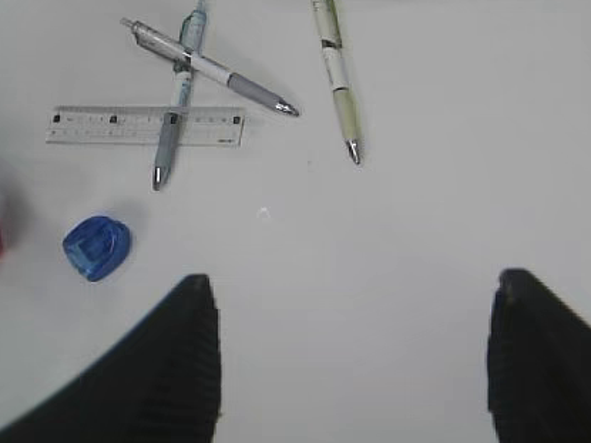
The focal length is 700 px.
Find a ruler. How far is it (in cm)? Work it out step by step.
Position in the image: (133, 126)
Edges: (144, 143), (145, 106)
Span in the image = √((145 - 144)² + (143 - 106)²) = 37 px
Physical span ≈ 2.8 cm
Distance from the camera = focal length × physical span / span in the image = 700 × 2.8 / 37 = 53.0 cm
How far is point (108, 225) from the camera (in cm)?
48.0
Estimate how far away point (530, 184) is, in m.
0.451
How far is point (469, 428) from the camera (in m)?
0.415
